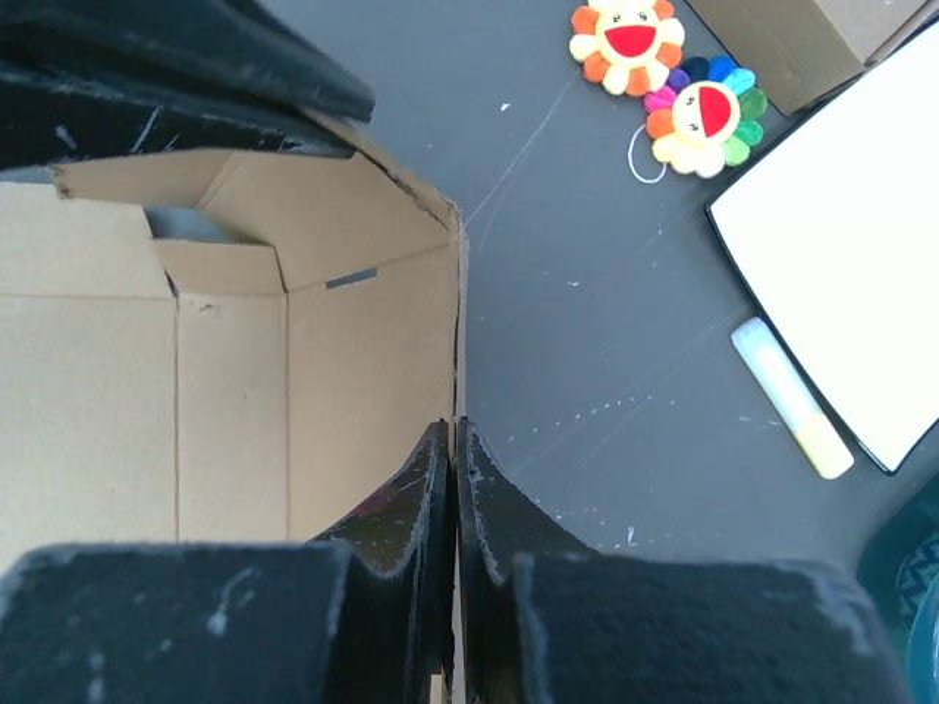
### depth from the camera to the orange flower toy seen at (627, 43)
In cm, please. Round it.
~33 centimetres.

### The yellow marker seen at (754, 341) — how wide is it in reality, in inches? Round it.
~1 inch.

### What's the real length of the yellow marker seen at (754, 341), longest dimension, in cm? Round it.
~12 centimetres.

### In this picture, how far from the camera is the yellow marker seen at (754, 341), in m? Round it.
~0.36 metres.

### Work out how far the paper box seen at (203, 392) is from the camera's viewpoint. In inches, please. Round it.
~12 inches.

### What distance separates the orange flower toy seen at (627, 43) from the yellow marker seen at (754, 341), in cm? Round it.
~20 centimetres.

